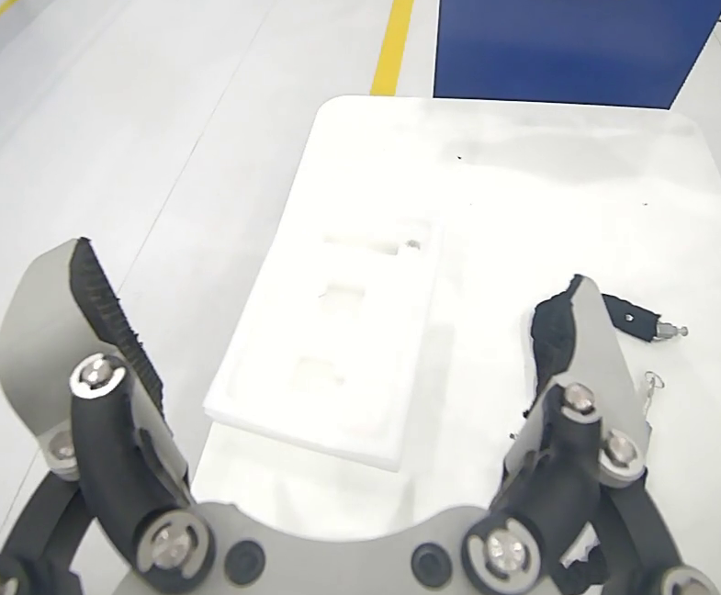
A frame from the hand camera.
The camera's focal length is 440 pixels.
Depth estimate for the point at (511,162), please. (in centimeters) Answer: 63.5 cm
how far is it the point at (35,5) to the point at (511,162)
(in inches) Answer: 124.3 in
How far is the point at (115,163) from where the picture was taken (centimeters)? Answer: 156.7 cm
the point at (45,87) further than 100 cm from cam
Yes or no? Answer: yes
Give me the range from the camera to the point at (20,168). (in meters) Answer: 1.599 m
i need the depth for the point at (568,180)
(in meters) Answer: 0.611 m
